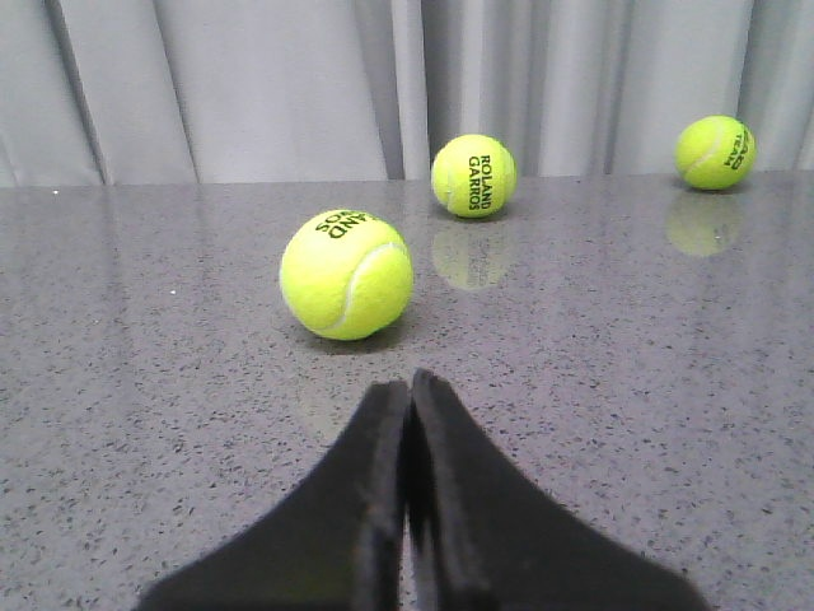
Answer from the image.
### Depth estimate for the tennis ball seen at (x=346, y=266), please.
298 millimetres

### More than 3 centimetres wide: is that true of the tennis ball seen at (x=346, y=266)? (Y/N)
Y

